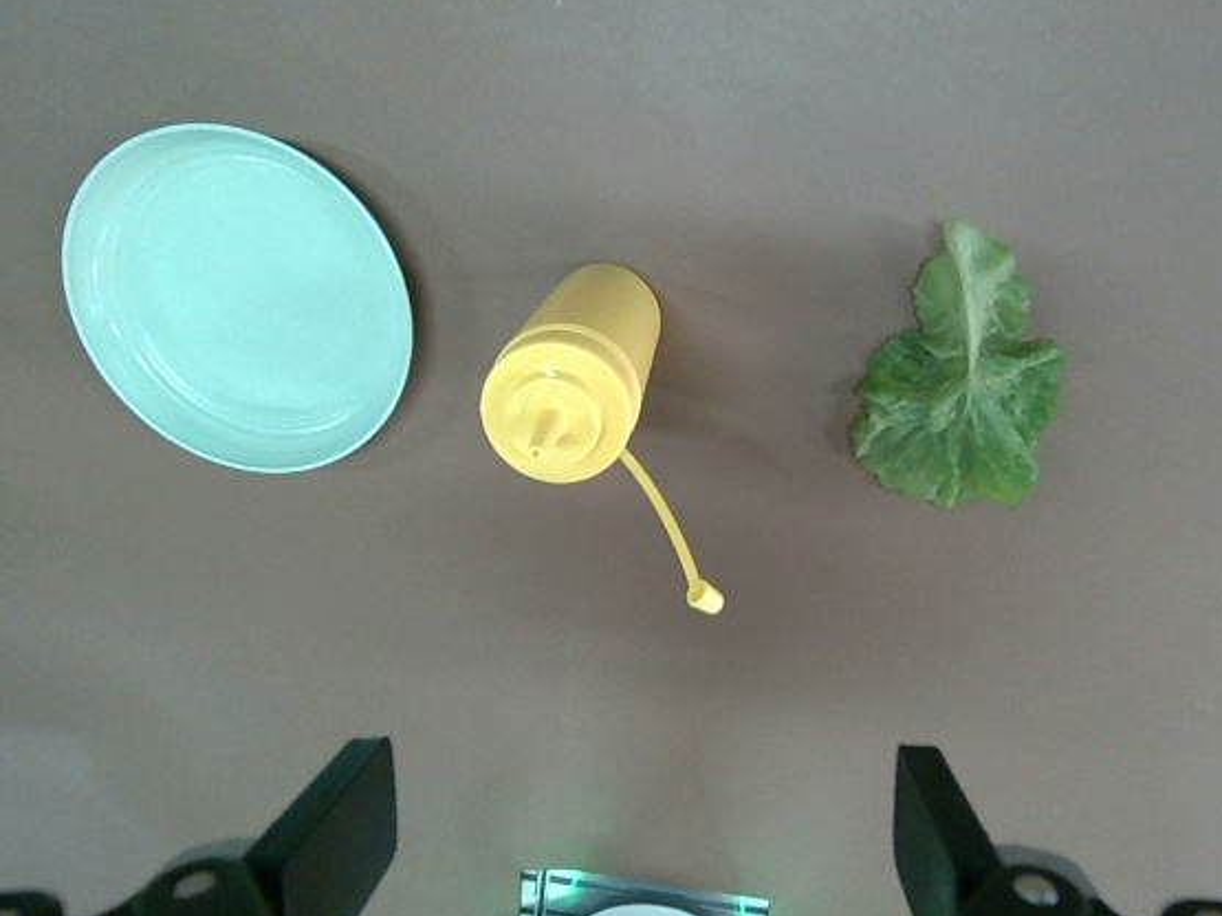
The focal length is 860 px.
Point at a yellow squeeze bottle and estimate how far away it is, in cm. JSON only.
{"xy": [564, 388], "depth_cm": 33.1}
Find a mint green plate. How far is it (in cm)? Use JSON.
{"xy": [232, 282], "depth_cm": 49.1}
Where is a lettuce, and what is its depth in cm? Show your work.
Position in the image: (961, 395)
Opposite edges: (927, 497), (1006, 245)
Apparent span = sqrt((1006 - 927)^2 + (497 - 245)^2) = 264 px
Physical span ≈ 15.5 cm
Distance = focal length * physical span / apparent span = 860 * 15.5 / 264 = 50.5 cm
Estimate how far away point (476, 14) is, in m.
0.437
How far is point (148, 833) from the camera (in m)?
0.677
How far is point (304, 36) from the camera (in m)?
0.445
